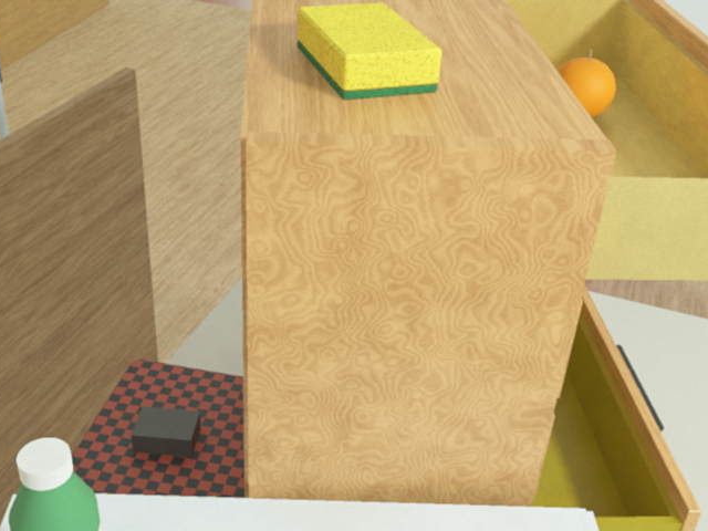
closest between the sponge at (x=367, y=51) and the spot at (x=677, y=514) - The sponge at (x=367, y=51).
closest between the block at (x=166, y=431) and the spot at (x=60, y=423) - The block at (x=166, y=431).
closest between the spot at (x=482, y=53) and the spot at (x=591, y=508) - The spot at (x=482, y=53).
closest between the spot at (x=627, y=498) and the spot at (x=41, y=196) - The spot at (x=627, y=498).
the spot at (x=579, y=384) depth value - 105 cm.
distance between the sponge at (x=367, y=51) and the spot at (x=627, y=498) - 56 cm.
spatial distance the spot at (x=60, y=423) to the block at (x=166, y=431) - 61 cm.
